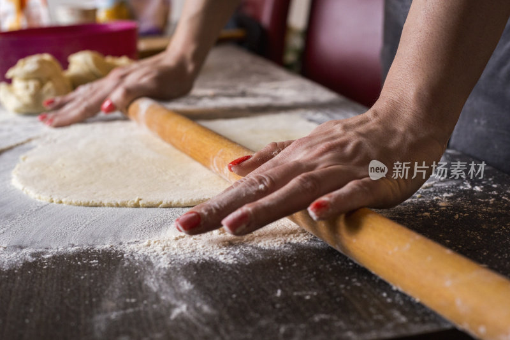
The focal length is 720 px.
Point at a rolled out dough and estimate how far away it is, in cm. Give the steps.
Position in the image: (135, 162)
Endpoints: (13, 180), (313, 126)
Size in pixels = √((313 - 13)² + (180 - 126)²) = 305 px
Actual size ≈ 29.4 cm
Depth = focal length · actual size / size in pixels = 720 · 29.4 / 305 = 69.4 cm
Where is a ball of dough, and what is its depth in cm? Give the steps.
Position in the image: (91, 66)
Endpoints: (65, 72), (129, 59)
Size in pixels = √((129 - 65)² + (72 - 59)²) = 65 px
Actual size ≈ 8.9 cm
Depth = focal length · actual size / size in pixels = 720 · 8.9 / 65 = 98.6 cm
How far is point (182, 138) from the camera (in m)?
0.70
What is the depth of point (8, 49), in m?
0.95
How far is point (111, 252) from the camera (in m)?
0.53
